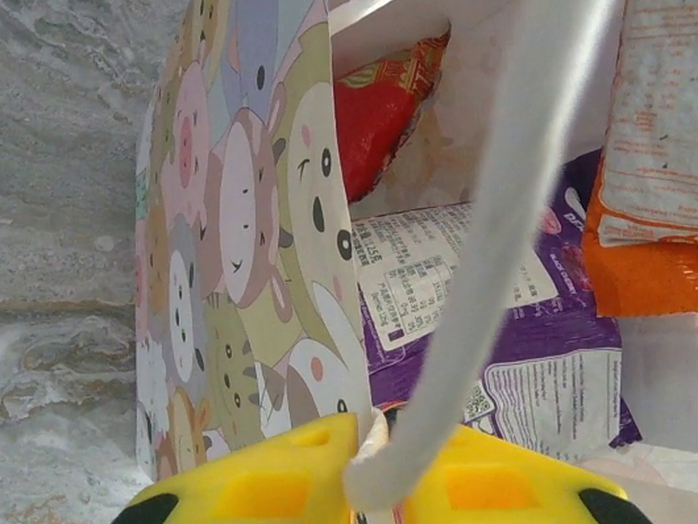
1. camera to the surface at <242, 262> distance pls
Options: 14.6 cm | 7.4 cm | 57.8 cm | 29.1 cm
14.6 cm
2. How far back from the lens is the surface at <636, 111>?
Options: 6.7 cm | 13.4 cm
13.4 cm
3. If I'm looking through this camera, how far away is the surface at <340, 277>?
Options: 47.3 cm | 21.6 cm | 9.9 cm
9.9 cm
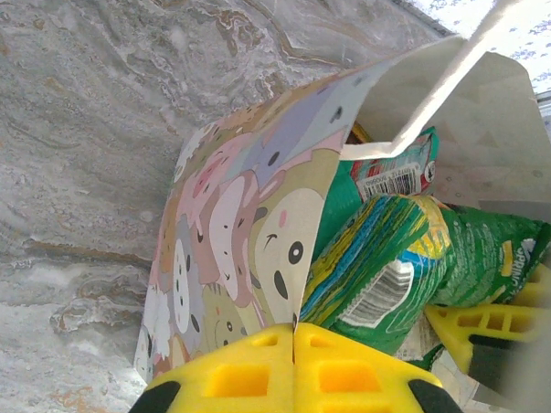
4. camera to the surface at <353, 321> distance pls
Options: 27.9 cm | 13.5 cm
13.5 cm
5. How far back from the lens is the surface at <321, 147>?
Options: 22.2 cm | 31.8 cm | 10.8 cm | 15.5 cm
10.8 cm
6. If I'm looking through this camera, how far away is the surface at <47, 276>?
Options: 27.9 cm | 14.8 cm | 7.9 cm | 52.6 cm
27.9 cm
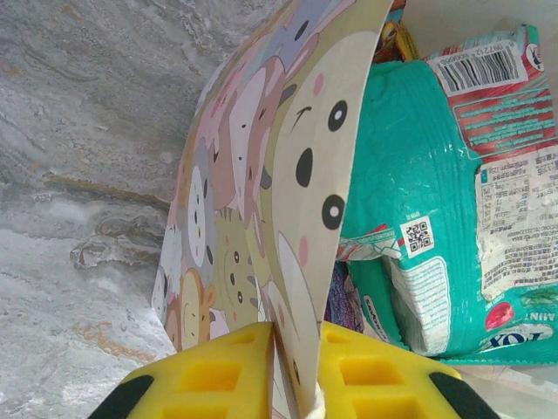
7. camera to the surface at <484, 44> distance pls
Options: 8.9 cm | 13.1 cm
13.1 cm
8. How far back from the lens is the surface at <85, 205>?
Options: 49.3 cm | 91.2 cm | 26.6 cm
26.6 cm
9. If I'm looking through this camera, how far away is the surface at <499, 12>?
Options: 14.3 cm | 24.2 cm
14.3 cm
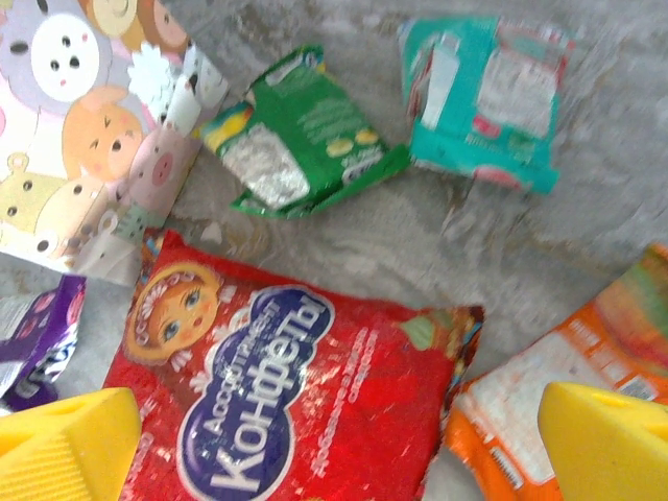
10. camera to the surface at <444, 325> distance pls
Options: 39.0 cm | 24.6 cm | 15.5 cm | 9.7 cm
24.6 cm
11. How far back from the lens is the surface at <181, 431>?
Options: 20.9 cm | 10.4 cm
20.9 cm
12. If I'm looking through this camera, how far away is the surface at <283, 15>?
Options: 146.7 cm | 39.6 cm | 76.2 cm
39.6 cm
